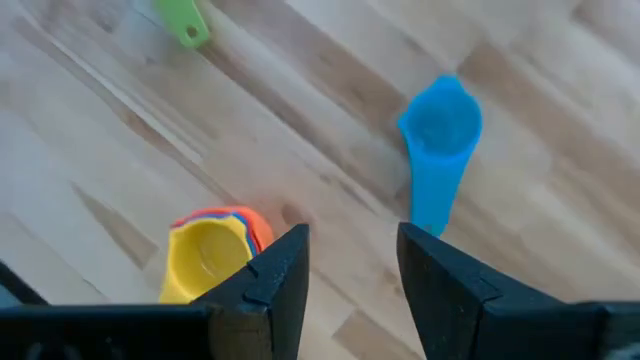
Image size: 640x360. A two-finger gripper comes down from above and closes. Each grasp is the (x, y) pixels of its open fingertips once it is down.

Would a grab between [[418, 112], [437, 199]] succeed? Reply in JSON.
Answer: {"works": false, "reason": "too_narrow"}

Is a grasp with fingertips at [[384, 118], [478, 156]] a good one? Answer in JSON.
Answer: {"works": true}

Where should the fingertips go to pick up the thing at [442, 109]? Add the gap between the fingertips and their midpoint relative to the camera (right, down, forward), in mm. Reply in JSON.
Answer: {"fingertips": [[384, 144], [472, 167]], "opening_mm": 79, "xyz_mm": [90, -22, 288]}

